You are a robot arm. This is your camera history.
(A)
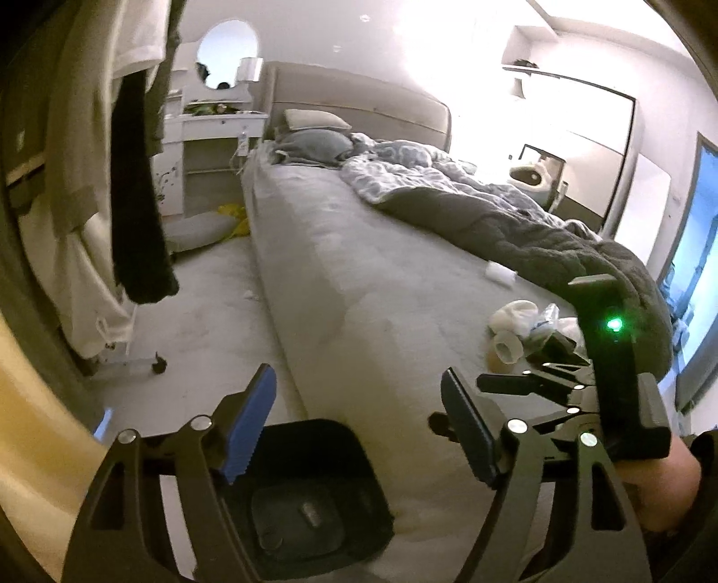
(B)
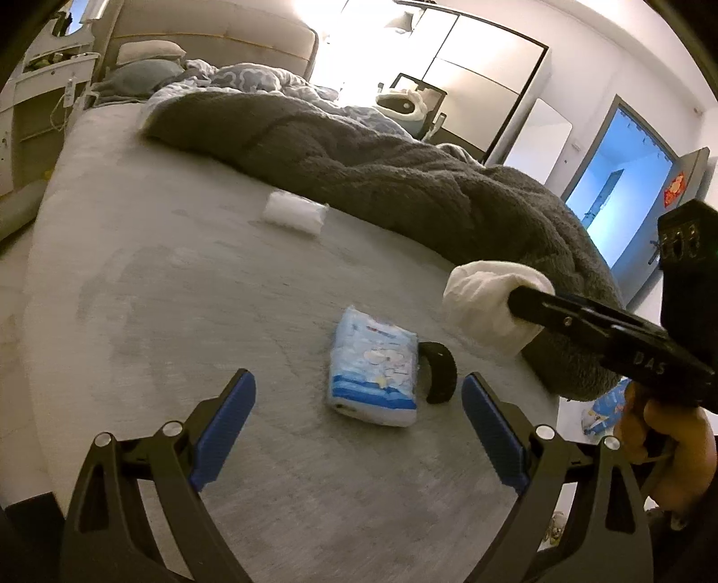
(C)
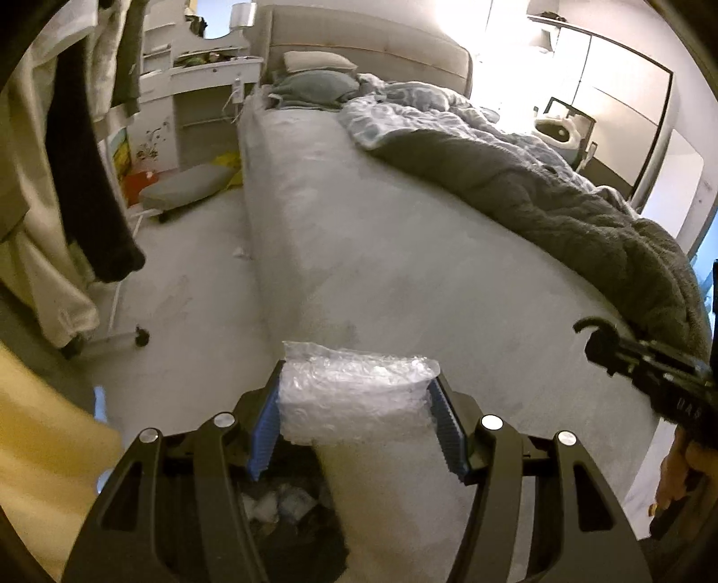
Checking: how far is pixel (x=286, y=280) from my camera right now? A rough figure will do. 35 cm
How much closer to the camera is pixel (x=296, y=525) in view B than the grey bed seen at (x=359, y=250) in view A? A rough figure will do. 40 cm
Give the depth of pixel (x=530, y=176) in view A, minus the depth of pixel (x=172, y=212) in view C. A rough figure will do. 69 cm
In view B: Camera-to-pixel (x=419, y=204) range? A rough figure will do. 31 cm
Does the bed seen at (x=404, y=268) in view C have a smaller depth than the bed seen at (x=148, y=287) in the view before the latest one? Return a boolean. false
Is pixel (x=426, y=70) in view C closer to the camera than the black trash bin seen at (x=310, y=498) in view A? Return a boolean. false
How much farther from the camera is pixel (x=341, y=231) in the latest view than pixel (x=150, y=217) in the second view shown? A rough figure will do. 14 cm
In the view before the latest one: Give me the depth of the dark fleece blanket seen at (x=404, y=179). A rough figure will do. 31 cm
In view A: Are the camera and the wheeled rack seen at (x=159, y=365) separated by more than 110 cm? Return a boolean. false
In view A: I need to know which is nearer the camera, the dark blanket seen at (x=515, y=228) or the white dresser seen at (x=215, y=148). the dark blanket
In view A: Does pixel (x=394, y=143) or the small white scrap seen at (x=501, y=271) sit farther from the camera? pixel (x=394, y=143)
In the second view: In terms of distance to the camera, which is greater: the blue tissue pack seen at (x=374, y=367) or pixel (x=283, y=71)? pixel (x=283, y=71)
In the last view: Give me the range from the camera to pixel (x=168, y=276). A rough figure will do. 78 cm
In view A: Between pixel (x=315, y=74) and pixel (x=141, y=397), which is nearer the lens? pixel (x=141, y=397)
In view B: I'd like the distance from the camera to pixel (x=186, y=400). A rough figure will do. 12 cm
